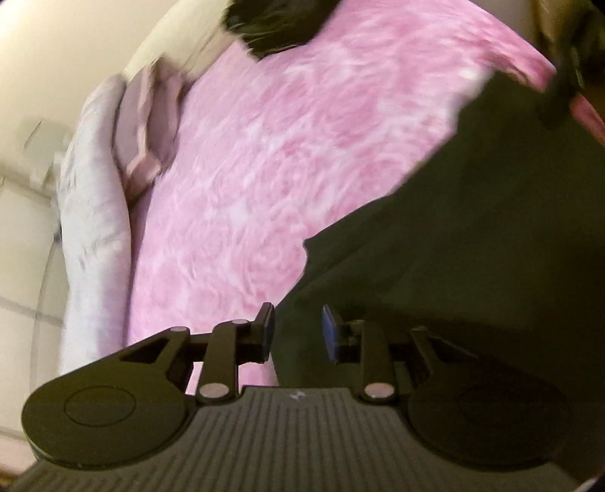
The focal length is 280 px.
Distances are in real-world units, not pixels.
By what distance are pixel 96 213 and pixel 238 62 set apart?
1.775 feet

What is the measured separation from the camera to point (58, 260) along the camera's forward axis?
1.34 meters

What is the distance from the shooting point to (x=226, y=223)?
389 millimetres

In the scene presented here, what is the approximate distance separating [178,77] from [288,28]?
0.57 metres

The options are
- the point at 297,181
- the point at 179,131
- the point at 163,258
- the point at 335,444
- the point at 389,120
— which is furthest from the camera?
the point at 179,131

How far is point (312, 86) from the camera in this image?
0.36 metres

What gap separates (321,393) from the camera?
0.06 metres

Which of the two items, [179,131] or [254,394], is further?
[179,131]

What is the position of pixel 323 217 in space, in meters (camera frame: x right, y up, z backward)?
(0.025, 0.024, -0.269)

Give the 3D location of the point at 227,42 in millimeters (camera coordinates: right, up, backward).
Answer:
(-227, 646, -727)

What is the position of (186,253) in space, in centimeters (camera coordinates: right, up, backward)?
(-18.3, -1.7, -44.4)

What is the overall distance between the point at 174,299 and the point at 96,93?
31.41 inches

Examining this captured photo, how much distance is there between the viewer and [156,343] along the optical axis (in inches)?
3.26

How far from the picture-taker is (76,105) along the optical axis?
1.03m

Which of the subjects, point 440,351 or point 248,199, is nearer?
point 440,351

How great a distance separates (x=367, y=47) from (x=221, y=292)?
1.249 feet

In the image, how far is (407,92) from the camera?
0.24 m

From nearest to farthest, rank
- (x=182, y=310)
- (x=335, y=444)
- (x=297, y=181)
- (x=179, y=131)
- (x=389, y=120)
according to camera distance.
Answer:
1. (x=335, y=444)
2. (x=389, y=120)
3. (x=297, y=181)
4. (x=182, y=310)
5. (x=179, y=131)

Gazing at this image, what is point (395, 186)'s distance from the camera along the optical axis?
22.3 cm

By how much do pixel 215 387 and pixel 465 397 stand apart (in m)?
0.06

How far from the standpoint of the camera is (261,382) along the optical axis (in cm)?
25.4

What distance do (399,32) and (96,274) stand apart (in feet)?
2.47

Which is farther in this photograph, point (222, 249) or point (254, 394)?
point (222, 249)
